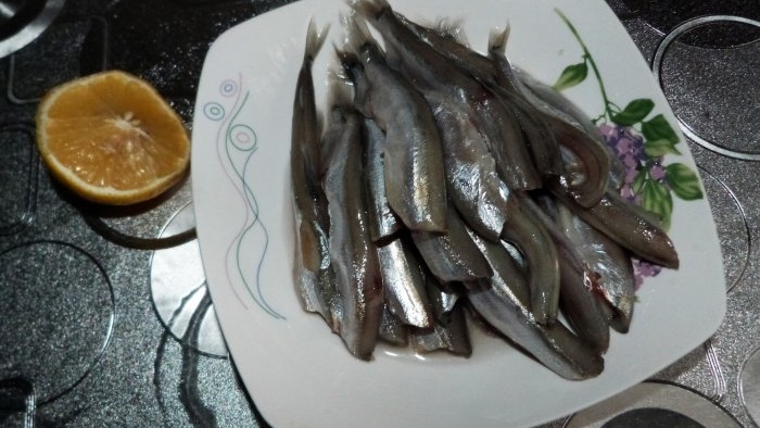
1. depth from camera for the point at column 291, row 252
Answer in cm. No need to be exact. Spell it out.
Forty-one centimetres.
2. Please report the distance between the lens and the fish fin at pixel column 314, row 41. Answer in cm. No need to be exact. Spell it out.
Forty-two centimetres.
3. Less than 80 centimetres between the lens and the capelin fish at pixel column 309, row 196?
Yes.
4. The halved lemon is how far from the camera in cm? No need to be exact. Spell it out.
Forty-four centimetres.
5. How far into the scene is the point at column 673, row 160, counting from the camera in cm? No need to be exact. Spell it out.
Forty-one centimetres.
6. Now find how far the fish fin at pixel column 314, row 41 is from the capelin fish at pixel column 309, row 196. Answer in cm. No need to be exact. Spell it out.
Seven centimetres.
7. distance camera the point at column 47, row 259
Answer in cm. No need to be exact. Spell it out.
Forty-six centimetres.
